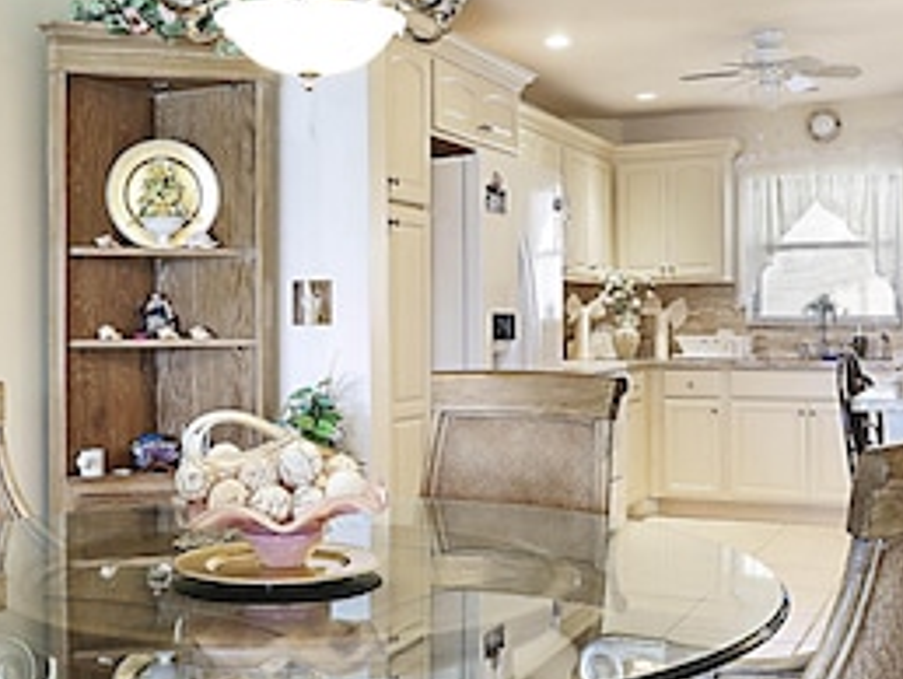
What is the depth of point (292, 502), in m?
1.769
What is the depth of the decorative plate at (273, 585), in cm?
182.9
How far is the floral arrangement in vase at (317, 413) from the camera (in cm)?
357.0
